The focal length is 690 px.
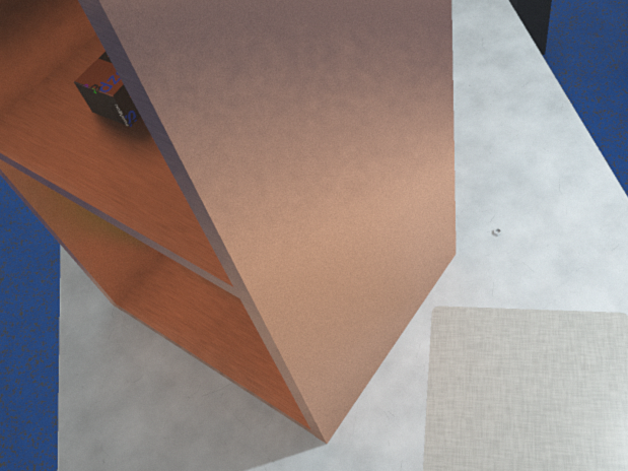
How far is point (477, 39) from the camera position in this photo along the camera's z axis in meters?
1.092

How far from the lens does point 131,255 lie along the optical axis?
0.889m

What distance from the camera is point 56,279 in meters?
2.165

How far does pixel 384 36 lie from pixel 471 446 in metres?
0.455

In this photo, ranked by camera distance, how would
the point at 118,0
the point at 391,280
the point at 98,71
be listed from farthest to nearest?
the point at 391,280 > the point at 98,71 > the point at 118,0

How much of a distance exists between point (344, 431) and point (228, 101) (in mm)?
489

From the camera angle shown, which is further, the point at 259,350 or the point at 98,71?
the point at 259,350

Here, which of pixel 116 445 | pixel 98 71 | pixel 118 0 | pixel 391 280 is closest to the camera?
pixel 118 0

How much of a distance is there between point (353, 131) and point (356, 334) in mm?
255

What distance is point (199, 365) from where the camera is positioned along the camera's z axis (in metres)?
0.852

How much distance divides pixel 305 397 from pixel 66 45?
41.0 cm

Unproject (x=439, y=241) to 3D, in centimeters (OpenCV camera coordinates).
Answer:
(14.6, 0.7, 79.9)

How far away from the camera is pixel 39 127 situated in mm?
645

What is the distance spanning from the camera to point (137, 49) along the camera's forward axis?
322 millimetres

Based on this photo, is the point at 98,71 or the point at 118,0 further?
the point at 98,71

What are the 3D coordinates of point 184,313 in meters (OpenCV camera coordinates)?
(-0.162, 0.097, 0.878)

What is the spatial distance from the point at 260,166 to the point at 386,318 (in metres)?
0.360

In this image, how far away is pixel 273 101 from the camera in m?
0.423

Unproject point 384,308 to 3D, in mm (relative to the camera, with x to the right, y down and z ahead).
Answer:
(75, 77, 737)

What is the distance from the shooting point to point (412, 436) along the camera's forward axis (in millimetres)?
754

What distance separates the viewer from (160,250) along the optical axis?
1.819 ft

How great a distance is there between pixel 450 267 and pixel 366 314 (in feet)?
0.676
